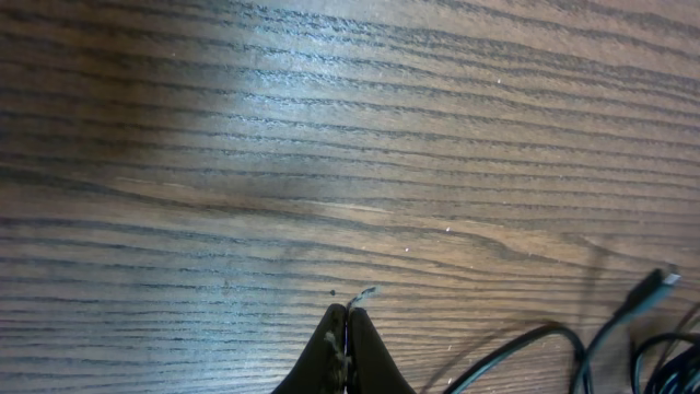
the spot at (x=566, y=360) camera distance:
21.6 centimeters
camera depth of the spot at (x=587, y=349):
22.2 centimeters
farthest of the spot at (x=109, y=169) and the spot at (x=680, y=211):
The spot at (x=680, y=211)
camera depth of the spot at (x=630, y=261):
20.6 centimeters
the spot at (x=569, y=198) compared to the spot at (x=426, y=123), nearer:
The spot at (x=426, y=123)
estimated 3D distance, the spot at (x=680, y=211) to the spot at (x=569, y=198):
10.4 centimeters
